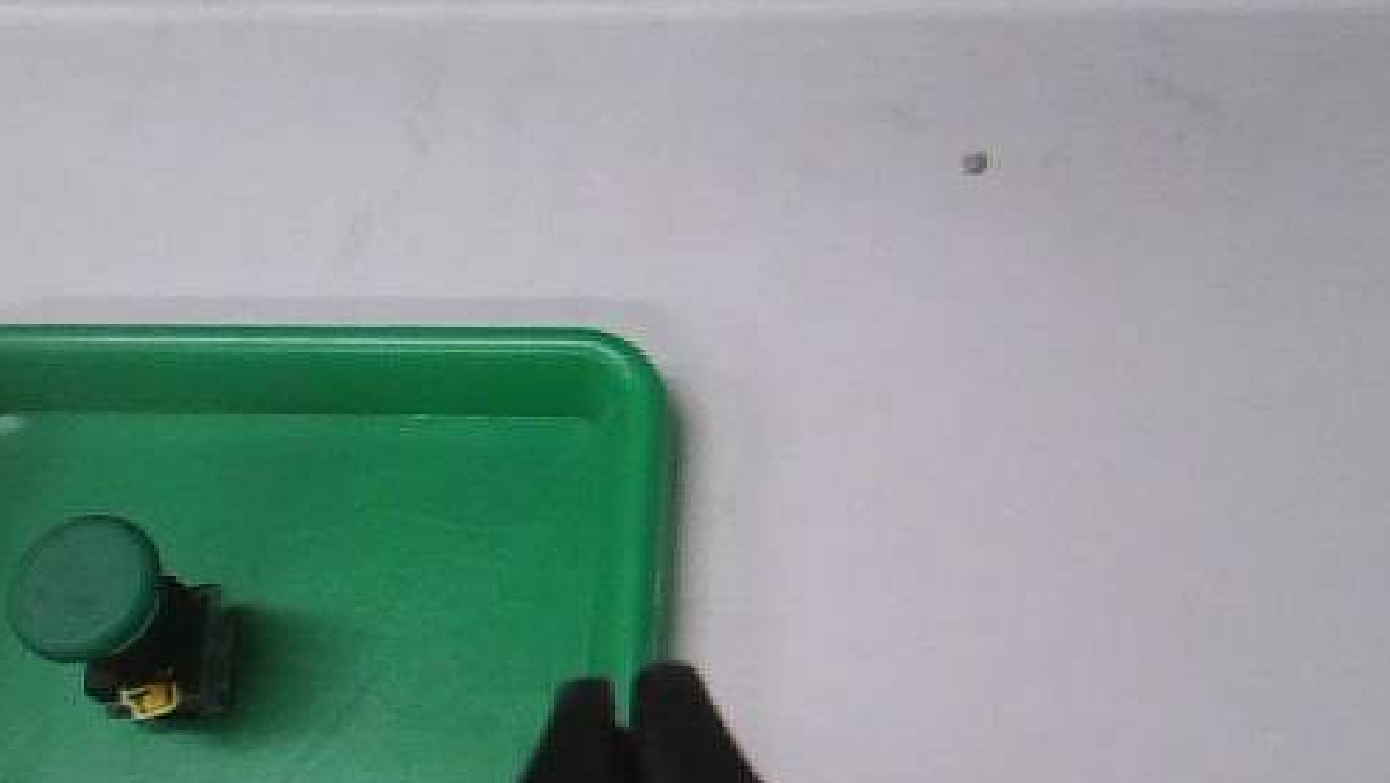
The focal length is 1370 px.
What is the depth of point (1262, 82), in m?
0.496
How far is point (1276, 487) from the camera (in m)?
0.423
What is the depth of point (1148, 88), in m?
0.498
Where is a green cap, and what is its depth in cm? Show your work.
Position in the image: (85, 591)
Opposite edges: (12, 588), (160, 588)
Apparent span = 160 - 12 = 148 px
Actual span ≈ 3.7 cm
Distance = focal length * actual span / apparent span = 1370 * 3.7 / 148 = 34.2 cm
